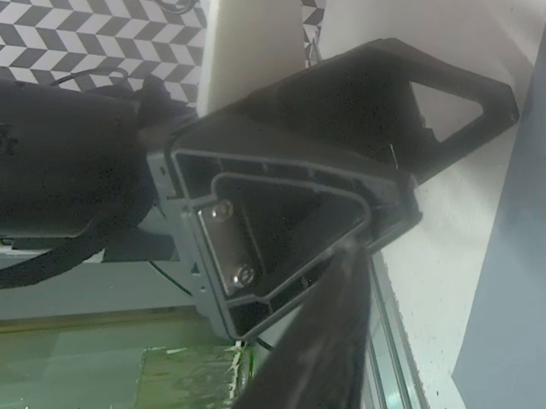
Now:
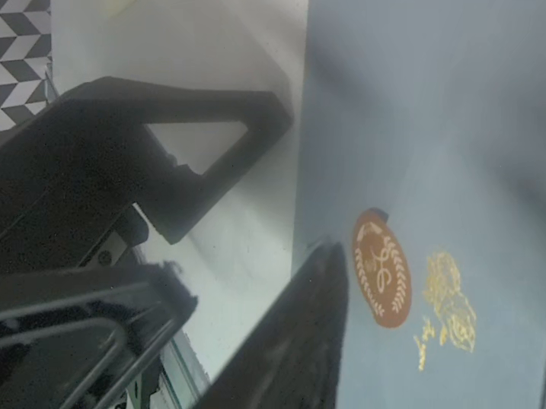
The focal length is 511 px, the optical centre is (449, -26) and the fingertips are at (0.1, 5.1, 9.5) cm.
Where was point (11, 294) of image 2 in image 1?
[315, 152]
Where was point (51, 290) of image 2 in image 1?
[337, 160]
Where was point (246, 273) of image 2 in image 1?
[452, 229]
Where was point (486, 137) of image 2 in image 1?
out of view
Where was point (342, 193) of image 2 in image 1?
out of view
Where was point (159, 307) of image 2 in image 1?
[396, 206]
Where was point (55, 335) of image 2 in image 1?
[331, 195]
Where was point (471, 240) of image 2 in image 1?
out of view
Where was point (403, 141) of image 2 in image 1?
out of view
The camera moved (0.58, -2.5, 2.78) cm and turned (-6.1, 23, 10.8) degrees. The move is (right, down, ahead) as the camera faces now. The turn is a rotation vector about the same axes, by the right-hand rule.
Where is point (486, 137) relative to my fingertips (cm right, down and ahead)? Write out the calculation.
Match in image 1: out of view, so can't triangulate
Depth by eye ≈ 11.9 cm
Right of the camera ≈ 0.9 cm
Down from the camera ≈ 3.5 cm
From the fingertips = (right, down, depth) - fingertips = (0.9, 3.5, 11.9) - (0.1, 5.1, 9.5) = (0.8, -1.6, 2.4) cm
Is that point where the fingertips would close? no
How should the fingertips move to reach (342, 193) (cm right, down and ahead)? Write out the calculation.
Match in image 1: out of view, so can't triangulate
Depth by eye ≈ 16.0 cm
Right of the camera ≈ -3.4 cm
Down from the camera ≈ 6.4 cm
From the fingertips = (right, down, depth) - fingertips = (-3.4, 6.4, 16.0) - (0.1, 5.1, 9.5) = (-3.5, 1.3, 6.5) cm
Is that point where the fingertips would close? no
